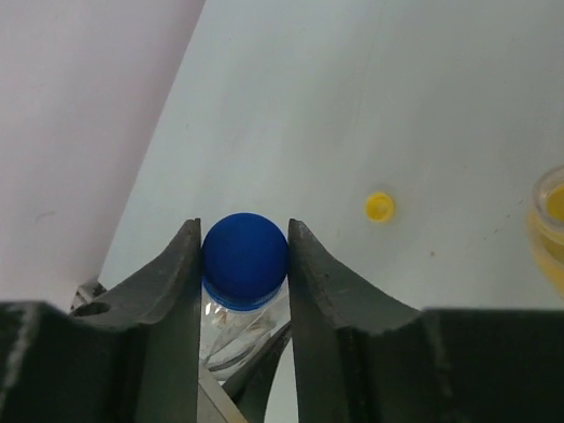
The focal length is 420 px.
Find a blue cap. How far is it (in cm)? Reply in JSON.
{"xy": [244, 247], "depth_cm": 12.4}
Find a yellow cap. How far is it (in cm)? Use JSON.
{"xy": [379, 207], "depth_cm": 43.4}
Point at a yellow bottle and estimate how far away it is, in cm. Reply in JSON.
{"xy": [561, 212], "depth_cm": 15.7}
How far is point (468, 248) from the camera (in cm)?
37.0
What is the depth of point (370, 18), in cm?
52.6
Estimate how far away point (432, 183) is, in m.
0.410
